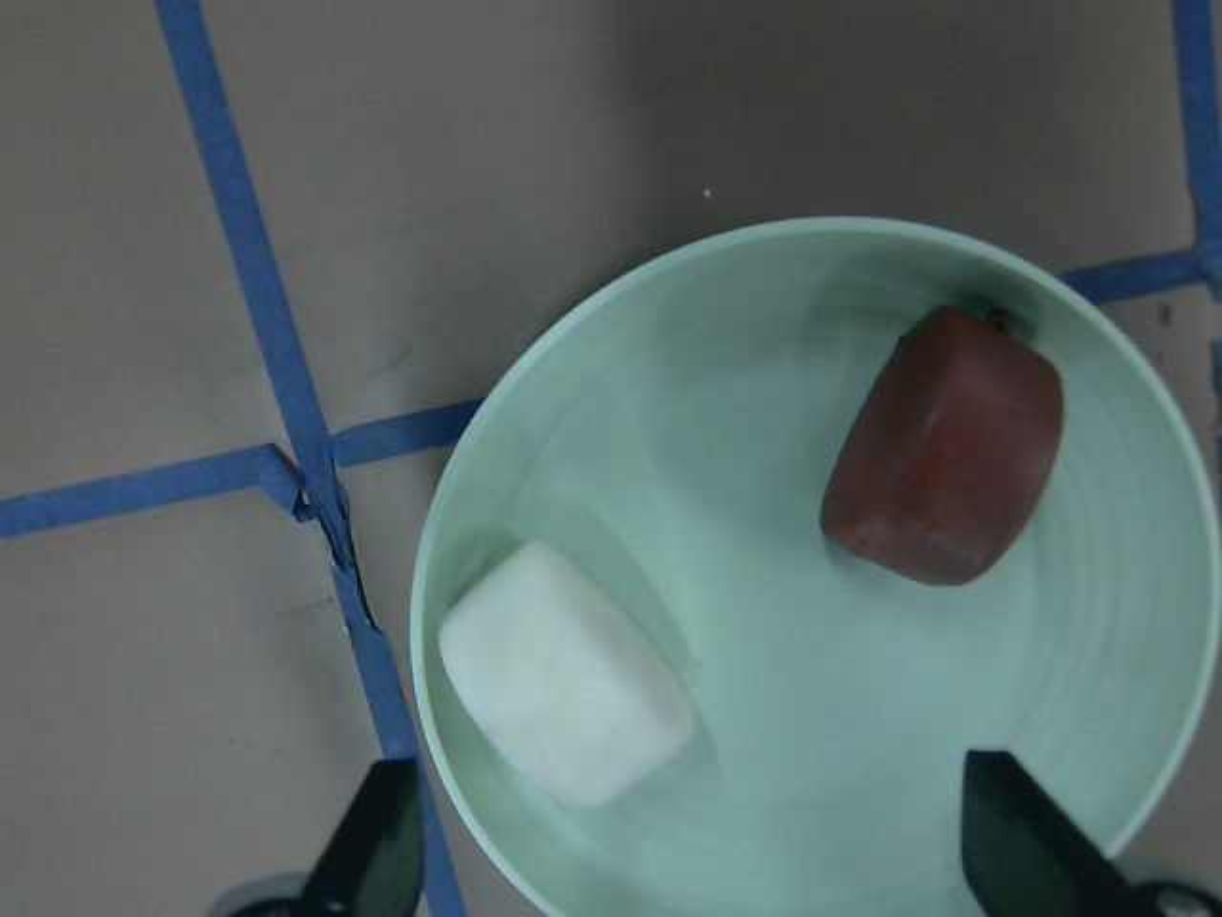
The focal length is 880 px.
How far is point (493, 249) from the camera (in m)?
0.206
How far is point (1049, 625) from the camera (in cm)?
22.8
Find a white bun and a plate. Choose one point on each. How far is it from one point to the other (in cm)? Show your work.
White bun: at (566, 675), depth ~ 20.4 cm
Plate: at (764, 631), depth ~ 22.8 cm
Gap across the image ~ 5.0 cm
Depth gap = 22.8 - 20.4 = 2.4 cm
Straight-line distance = sqrt(gap across the image**2 + depth gap**2) = sqrt(5.0**2 + 2.4**2) = 5.5 cm
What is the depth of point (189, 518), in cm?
21.4
